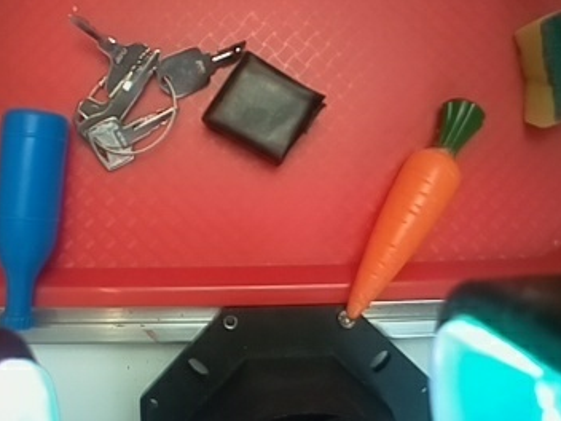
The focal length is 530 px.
Q1. what is distance of the spot at pixel <112, 345> to the camera
Give it in inches.
A1. 11.0 inches

Q2. How far apart, point to point, are the spot at pixel <31, 275> and the spot at pixel <386, 142> (inches)?
A2. 7.8 inches

Q3. How far is the spot at pixel <402, 246> from where the picture was taken (inches)?
A3. 10.7 inches

Q4. Estimate the distance between the camera and the spot at pixel <322, 120>. Give it in inches.
A4. 11.3 inches

Q5. Is it the case that the spot at pixel <31, 275> lies farther from the camera than the spot at pixel <509, 99>?
A5. no

